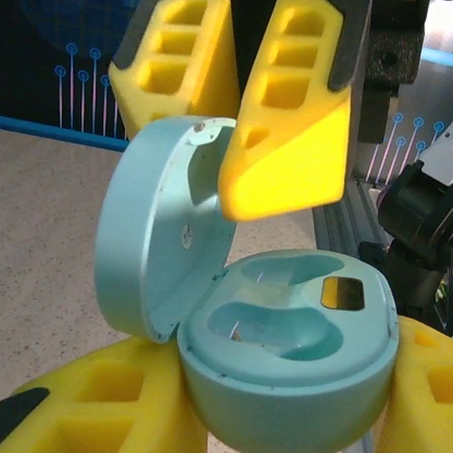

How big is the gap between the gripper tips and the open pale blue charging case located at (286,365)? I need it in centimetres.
3.2

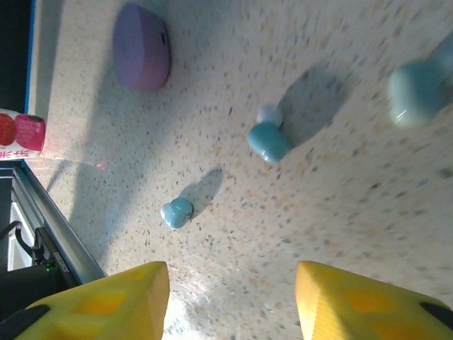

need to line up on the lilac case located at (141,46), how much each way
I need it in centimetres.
left by 5.7, then up by 6.7

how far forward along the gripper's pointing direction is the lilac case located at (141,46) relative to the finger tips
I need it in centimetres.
12.6

